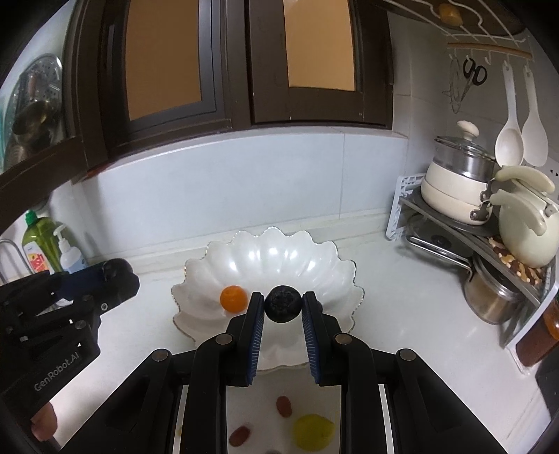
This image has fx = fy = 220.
Operator: Locate a metal rack and estimate the distance from the camera (mm).
Robot: (466, 237), 272 mm
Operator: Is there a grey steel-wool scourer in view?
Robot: no
Operator: Tell me the distance between the camera and the dark blueberry. Roughly is fine.
Robot: about 116 mm
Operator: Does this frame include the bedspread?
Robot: no
